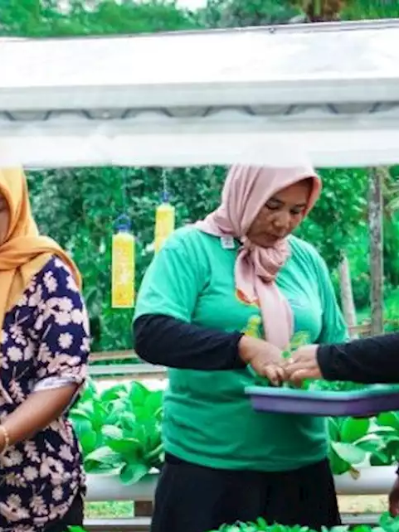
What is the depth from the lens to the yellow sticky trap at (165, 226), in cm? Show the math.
Opposite edges: (162, 201), (159, 248)
True size across the line of sight ≈ 17.8 cm
Apparent size = √((162 - 159)² + (248 - 201)²) = 47 px
Focal length ≈ 1430 px
Distance = focal length × true size / apparent size = 1430 × 17.8 / 47 = 541.6 cm
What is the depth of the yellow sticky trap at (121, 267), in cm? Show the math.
Opposite edges: (123, 215), (123, 308)
True size across the line of sight ≈ 35.0 cm
Apparent size = 308 - 215 = 93 px
Distance = focal length × true size / apparent size = 1430 × 35.0 / 93 = 538.2 cm
